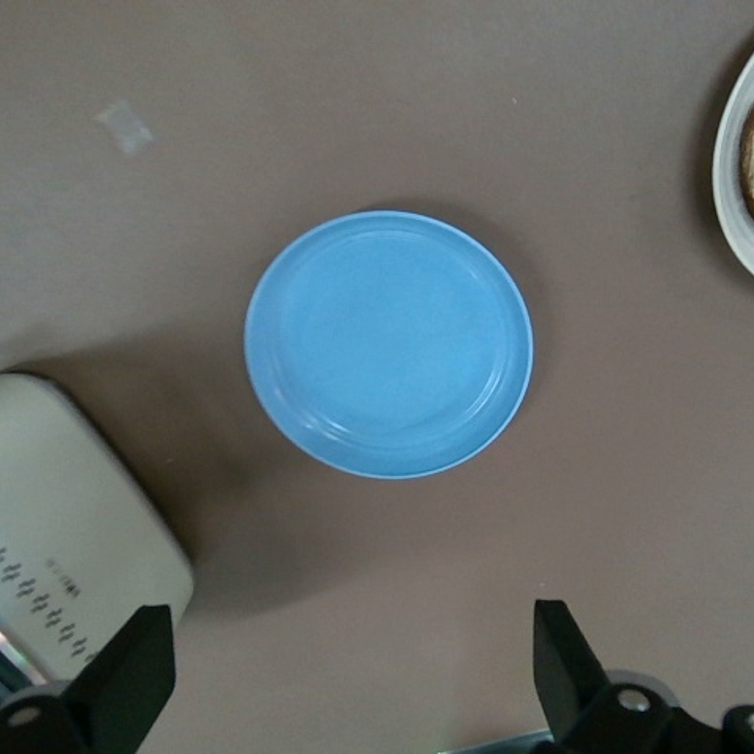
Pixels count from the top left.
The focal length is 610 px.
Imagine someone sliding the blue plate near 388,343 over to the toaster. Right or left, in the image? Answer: Left
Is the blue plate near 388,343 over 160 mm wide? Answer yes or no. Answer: Yes
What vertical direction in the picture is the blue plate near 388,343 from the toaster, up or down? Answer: Up
